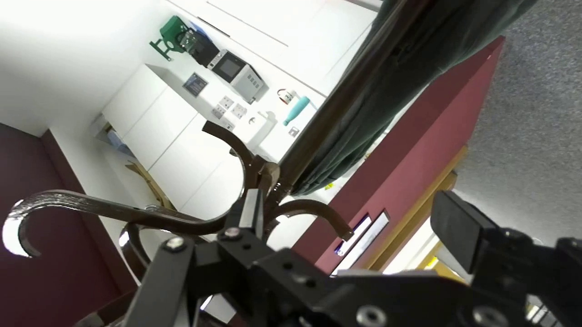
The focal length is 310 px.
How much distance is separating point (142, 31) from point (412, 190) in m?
3.117

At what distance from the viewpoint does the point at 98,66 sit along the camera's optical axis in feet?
10.514

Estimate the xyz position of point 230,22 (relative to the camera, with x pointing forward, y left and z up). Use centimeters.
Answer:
(275.5, 49.5, 124.7)

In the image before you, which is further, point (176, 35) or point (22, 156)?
point (176, 35)

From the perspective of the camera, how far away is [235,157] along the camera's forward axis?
2.593 meters

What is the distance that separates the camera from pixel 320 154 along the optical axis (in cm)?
53.6

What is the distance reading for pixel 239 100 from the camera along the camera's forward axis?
3.169 meters

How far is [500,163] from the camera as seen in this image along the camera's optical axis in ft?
10.055

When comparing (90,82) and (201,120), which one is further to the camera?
(90,82)

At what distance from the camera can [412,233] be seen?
157.39 inches

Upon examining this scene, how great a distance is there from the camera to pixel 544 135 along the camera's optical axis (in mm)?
2289

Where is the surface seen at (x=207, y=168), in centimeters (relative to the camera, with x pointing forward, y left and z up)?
(265.3, 67.1, -4.8)

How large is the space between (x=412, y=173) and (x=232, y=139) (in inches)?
76.47

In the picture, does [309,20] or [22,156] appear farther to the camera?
[22,156]

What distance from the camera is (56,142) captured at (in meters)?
3.050

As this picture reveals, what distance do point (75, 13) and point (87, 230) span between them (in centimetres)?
196.7

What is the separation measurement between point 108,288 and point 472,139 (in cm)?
337.5

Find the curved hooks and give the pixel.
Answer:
[118, 212]
